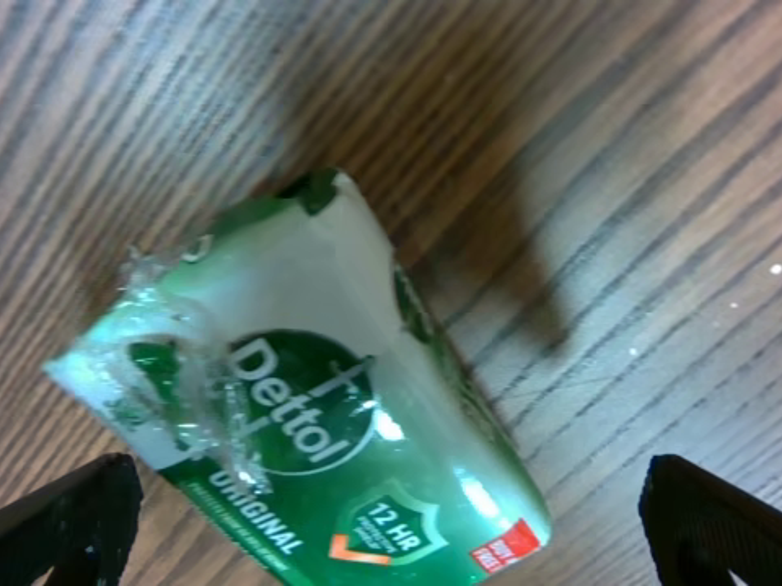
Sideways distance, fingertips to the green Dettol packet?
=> left: 1.8 centimeters
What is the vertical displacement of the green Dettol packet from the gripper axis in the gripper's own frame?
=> up: 2.7 centimeters
